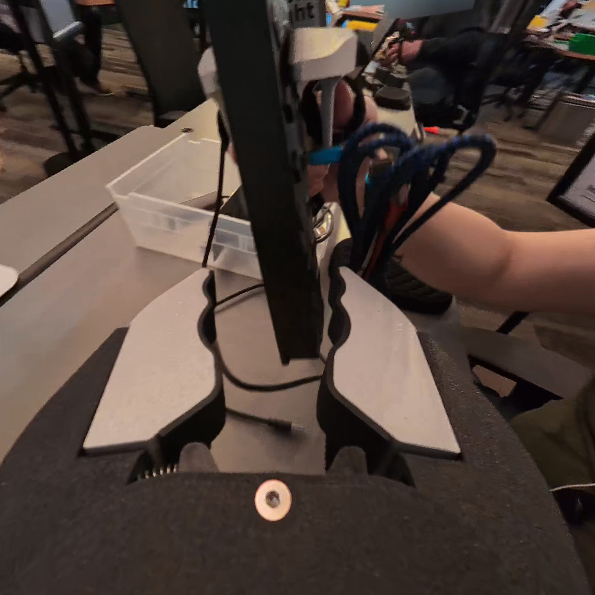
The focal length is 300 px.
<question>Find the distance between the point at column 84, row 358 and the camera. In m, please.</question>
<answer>approx. 0.318m</answer>
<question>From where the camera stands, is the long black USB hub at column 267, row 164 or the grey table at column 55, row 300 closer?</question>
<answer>the long black USB hub</answer>
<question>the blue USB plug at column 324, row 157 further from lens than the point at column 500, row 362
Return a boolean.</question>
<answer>false</answer>
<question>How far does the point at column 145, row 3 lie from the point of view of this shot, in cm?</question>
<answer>approx. 103.0cm</answer>
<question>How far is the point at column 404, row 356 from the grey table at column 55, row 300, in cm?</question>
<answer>approx. 43.7cm</answer>
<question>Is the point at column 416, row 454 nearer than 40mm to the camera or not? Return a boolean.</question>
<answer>false</answer>
